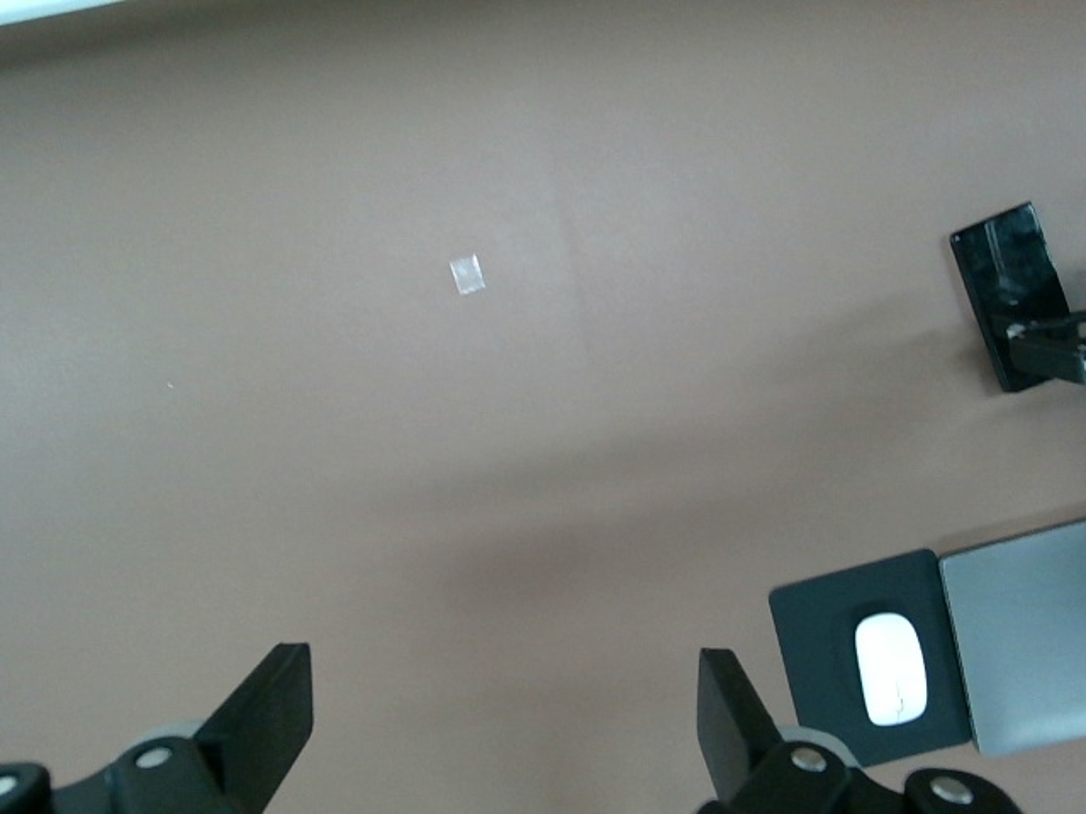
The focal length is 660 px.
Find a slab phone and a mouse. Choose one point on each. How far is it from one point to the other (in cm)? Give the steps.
Slab phone: at (1013, 294), depth: about 58.2 cm
Mouse: at (891, 667), depth: about 61.8 cm
Offset across the image: about 35.9 cm
Depth offset = 61.8 - 58.2 = 3.6 cm
Total distance = sqrt(offset across the image^2 + depth offset^2) = sqrt(35.9^2 + 3.6^2) = 36.1 cm
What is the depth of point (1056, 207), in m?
0.576
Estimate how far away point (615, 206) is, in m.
0.580
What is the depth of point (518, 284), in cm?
58.9
